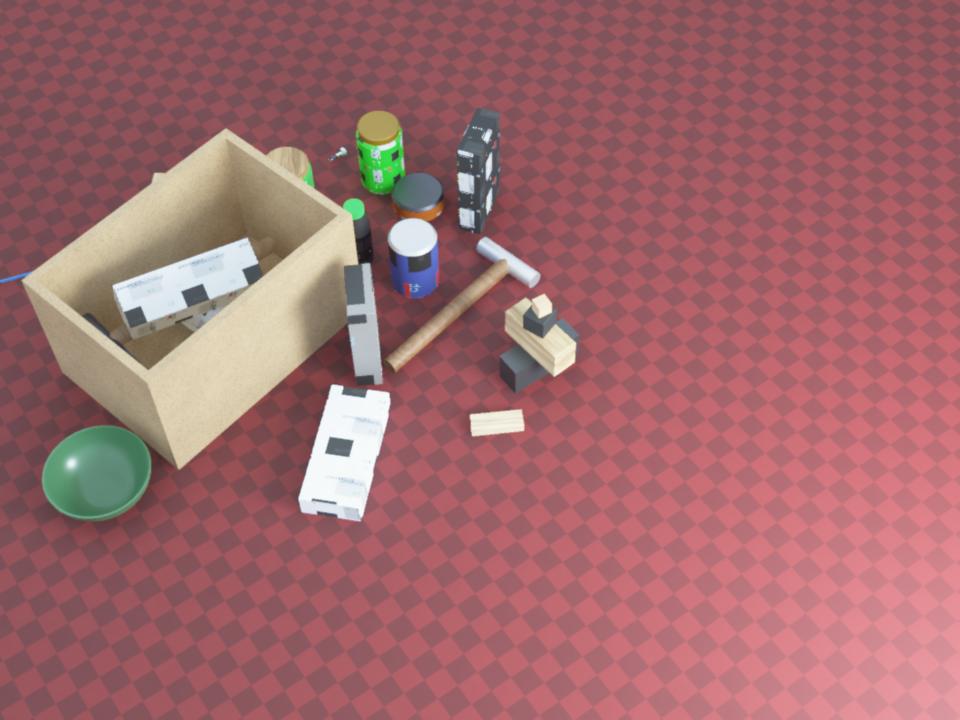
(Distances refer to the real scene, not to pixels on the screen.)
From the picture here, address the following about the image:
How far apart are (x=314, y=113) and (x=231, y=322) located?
636 mm

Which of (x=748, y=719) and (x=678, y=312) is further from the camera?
(x=678, y=312)

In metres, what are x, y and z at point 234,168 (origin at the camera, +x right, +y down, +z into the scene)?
(-0.371, -0.290, 2.096)

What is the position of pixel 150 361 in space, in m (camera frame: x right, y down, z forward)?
(-0.495, 0.002, 2.081)

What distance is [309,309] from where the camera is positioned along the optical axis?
201.2 centimetres

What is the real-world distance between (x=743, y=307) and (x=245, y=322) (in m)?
0.765

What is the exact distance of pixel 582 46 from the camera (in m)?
2.476

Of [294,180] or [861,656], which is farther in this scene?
[294,180]

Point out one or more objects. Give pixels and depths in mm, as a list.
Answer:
- block [544,349]: 1973 mm

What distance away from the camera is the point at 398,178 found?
7.397ft

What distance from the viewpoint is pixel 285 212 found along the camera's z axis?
2.073 meters

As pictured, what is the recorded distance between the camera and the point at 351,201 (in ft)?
6.902

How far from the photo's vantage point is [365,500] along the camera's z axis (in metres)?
1.938

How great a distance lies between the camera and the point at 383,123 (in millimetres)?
2190

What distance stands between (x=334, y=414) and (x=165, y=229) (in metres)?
0.382

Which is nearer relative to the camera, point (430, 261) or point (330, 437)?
point (330, 437)

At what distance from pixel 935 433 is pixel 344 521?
2.811 ft

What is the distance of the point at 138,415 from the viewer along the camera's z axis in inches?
76.11
